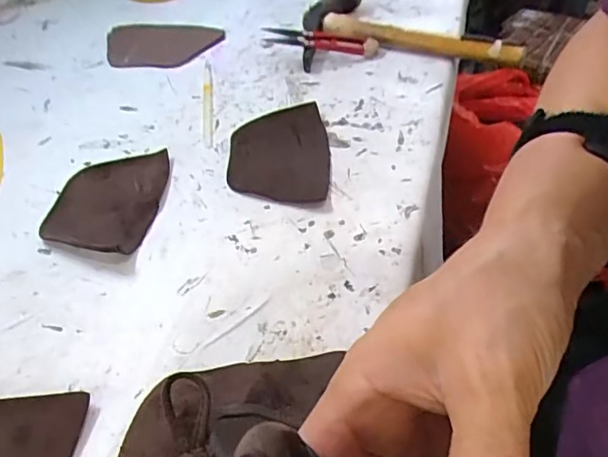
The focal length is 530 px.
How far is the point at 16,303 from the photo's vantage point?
1.027 feet

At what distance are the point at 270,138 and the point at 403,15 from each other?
0.225 m

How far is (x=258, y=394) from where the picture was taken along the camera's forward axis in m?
0.243

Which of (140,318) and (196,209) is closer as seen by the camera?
(140,318)

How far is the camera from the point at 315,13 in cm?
49.3

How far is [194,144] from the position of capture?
1.350 ft

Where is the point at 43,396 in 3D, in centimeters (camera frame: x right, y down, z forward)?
(-13.0, 8.4, 26.4)

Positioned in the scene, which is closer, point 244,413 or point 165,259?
point 244,413

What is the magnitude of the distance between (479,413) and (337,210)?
210 millimetres

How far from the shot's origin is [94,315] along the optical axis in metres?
0.304

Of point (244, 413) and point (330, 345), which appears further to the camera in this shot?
point (330, 345)

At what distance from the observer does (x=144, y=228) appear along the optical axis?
345mm

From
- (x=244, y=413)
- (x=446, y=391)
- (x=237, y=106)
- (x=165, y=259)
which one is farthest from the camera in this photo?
(x=237, y=106)

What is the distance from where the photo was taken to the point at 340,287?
30.6 centimetres

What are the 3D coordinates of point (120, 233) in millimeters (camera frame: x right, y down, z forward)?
(-117, 3, 338)

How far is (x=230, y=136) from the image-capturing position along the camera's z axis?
1.354 ft

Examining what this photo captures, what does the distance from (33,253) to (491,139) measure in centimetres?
57.2

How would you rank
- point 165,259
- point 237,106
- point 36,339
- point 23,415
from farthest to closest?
point 237,106
point 165,259
point 36,339
point 23,415

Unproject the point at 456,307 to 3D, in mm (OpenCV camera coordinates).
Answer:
(50, 26, 172)

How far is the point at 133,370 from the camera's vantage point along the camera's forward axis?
0.277 metres

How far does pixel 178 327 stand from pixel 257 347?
0.047 m

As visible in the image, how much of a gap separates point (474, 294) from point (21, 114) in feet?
1.429

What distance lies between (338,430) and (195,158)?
10.63 inches
